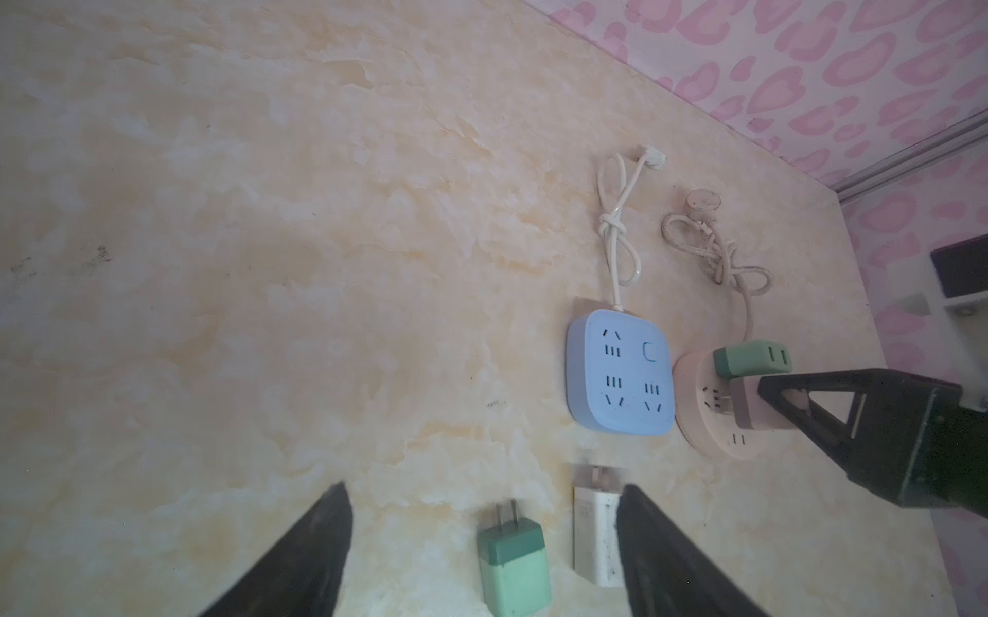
quick one: x, y, z of the blue power strip from the camera in centimetres? axes x right, y down, z forward. -> (11.9, 4.6, 29.7)
